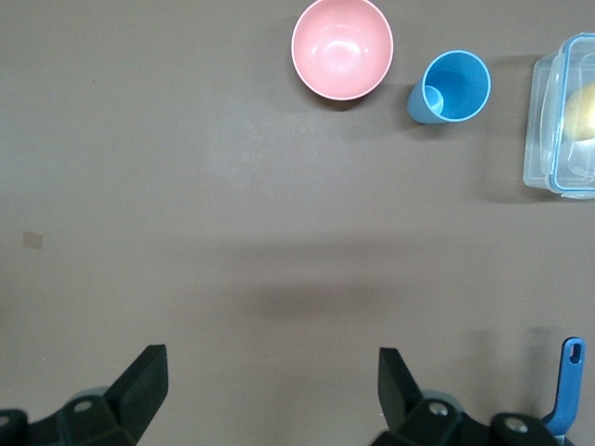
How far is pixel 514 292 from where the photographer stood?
57.3 cm

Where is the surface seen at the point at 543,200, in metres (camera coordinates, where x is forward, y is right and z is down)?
(0.557, 0.380, -0.038)

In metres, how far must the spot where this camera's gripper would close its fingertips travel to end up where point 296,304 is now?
0.412

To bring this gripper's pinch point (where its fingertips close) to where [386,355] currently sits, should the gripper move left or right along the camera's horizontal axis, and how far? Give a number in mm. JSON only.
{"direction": "right", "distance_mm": 44}

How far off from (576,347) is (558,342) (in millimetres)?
100

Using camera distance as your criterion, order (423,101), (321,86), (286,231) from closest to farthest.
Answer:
(423,101), (321,86), (286,231)

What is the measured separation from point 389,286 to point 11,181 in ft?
1.978

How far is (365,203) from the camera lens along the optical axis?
55.4cm

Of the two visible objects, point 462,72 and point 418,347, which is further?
point 418,347

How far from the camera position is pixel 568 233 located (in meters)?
0.564

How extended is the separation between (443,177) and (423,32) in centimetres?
21.6

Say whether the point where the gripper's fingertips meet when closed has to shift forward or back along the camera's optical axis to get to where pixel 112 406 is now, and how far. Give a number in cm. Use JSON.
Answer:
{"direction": "back", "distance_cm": 5.1}

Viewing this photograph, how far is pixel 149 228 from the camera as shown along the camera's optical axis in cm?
55.3

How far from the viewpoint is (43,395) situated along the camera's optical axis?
1.915ft

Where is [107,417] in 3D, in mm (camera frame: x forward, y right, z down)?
(103, -56, 56)

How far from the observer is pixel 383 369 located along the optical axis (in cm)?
13.7

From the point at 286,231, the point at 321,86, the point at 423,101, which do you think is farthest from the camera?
the point at 286,231

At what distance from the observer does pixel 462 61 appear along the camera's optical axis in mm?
443

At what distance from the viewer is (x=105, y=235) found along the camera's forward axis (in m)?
0.554

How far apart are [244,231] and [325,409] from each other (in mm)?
325

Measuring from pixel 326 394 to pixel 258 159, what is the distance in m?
0.396

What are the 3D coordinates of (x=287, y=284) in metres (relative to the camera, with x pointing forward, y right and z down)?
(0.567, -0.019, 0.095)

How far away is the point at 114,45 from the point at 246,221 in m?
0.321

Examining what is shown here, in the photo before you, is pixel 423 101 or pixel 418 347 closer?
pixel 423 101

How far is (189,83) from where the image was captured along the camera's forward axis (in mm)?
529

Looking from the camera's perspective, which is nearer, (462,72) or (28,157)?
(462,72)

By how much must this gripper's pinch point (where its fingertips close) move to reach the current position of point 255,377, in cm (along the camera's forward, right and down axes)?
(42.1, -6.2, 19.0)
